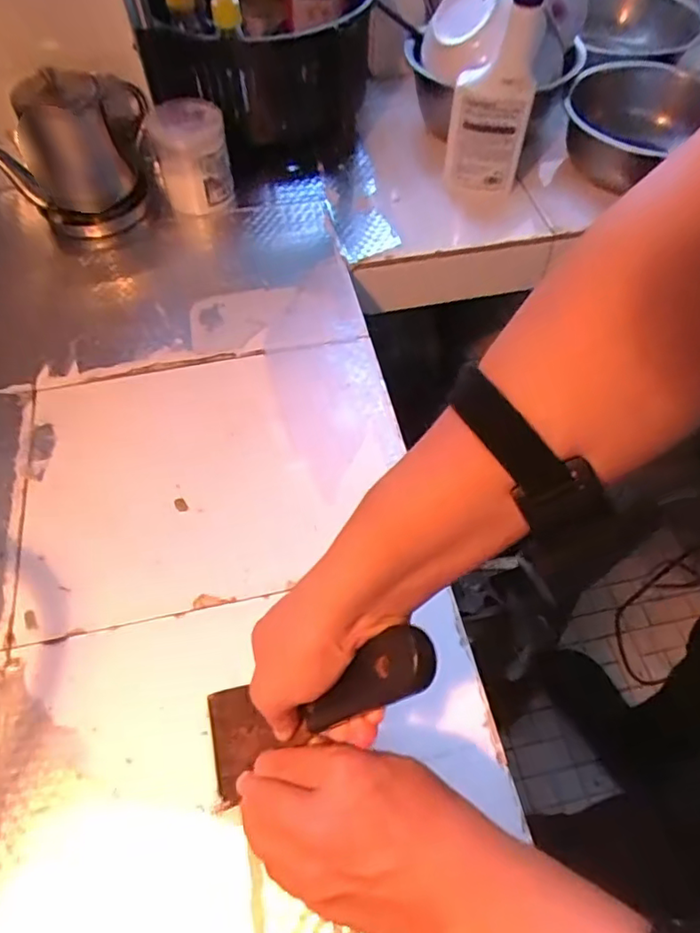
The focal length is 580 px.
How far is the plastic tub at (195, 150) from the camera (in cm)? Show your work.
Edge pixels: (179, 99), (198, 216)
True size ≈ 13.9 cm
Apparent size = √((198 - 179)² + (216 - 99)²) = 119 px
Distance from the camera = focal length × true size / apparent size = 580 × 13.9 / 119 = 67.7 cm
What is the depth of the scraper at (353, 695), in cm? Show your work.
Edge pixels: (213, 759), (425, 632)
True size ≈ 14.2 cm
Apparent size = √((425 - 213)² + (759 - 632)²) = 247 px
Distance from the camera = focal length × true size / apparent size = 580 × 14.2 / 247 = 33.3 cm
